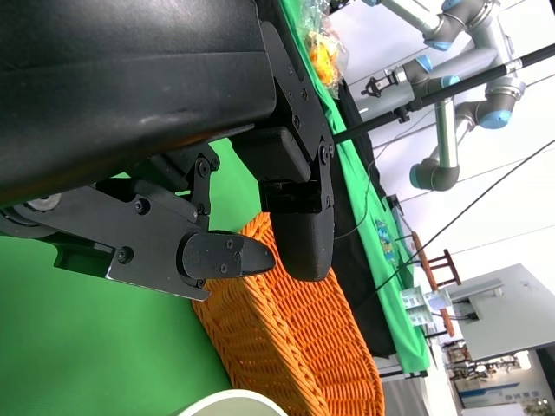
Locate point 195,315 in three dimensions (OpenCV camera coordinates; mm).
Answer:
(-77, 93, 298)

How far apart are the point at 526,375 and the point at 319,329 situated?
594.5cm

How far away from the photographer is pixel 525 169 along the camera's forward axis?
169.8 cm

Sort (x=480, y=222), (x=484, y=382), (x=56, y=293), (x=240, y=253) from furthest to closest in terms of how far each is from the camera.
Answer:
(x=484, y=382), (x=480, y=222), (x=56, y=293), (x=240, y=253)

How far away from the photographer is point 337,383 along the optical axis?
42.6 centimetres

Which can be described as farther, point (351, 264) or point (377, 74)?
point (377, 74)

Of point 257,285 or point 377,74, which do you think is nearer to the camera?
point 257,285

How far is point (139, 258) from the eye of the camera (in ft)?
0.342

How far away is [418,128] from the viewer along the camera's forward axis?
179.3cm

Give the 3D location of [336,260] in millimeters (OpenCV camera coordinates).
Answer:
(136, 133, 879)

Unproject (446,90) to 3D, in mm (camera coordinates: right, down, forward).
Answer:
(348, -253, 722)

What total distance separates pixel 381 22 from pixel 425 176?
79.7 centimetres

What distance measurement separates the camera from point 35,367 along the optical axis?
176 millimetres

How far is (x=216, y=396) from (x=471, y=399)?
6368 millimetres

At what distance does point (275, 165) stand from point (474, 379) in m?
6.198

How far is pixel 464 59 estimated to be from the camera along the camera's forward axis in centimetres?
144.0

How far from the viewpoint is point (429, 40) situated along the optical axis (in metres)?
1.424

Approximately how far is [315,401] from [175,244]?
0.645ft

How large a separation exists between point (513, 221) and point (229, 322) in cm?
196.2

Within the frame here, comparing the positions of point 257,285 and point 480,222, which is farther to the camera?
point 480,222

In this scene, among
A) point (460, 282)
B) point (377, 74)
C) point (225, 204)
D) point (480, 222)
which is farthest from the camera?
point (480, 222)

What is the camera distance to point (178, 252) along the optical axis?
0.391ft

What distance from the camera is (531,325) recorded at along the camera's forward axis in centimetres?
110.4
